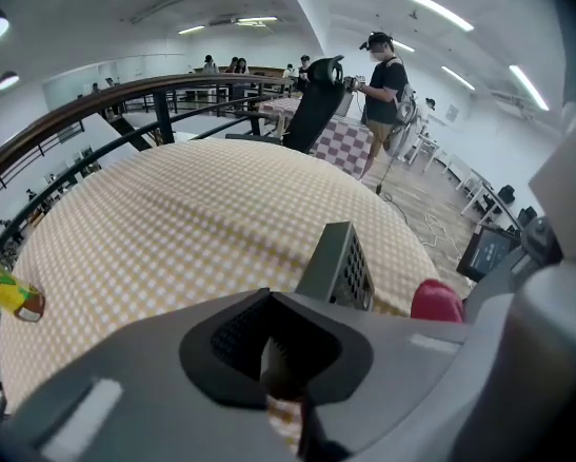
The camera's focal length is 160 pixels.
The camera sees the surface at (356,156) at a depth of one hundred thirty-five centimetres.
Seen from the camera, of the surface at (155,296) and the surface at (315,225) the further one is the surface at (315,225).
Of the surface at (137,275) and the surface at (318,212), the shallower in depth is the surface at (137,275).
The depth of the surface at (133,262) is twenty centimetres.
